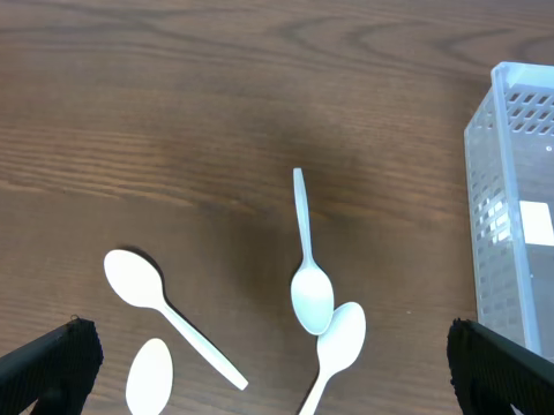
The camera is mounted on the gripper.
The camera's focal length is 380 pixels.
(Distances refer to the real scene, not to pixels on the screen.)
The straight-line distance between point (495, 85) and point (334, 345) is 0.274 m.
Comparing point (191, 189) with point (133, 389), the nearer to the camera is point (133, 389).
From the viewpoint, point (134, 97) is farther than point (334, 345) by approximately 0.113 m.
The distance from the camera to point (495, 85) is 0.343 m.
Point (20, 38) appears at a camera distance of 0.467 m.
